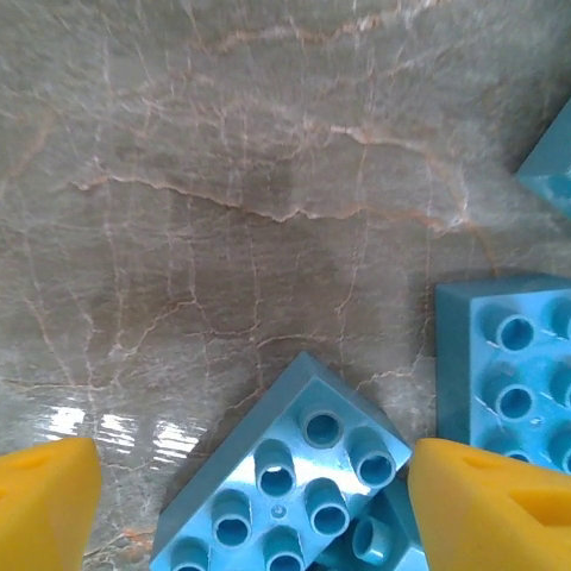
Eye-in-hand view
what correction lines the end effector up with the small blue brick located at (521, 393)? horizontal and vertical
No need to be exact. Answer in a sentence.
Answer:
In its own frame, the gripper should go toward the small blue brick located at (521, 393) by 0.06 metres to the right and 0.00 metres up.
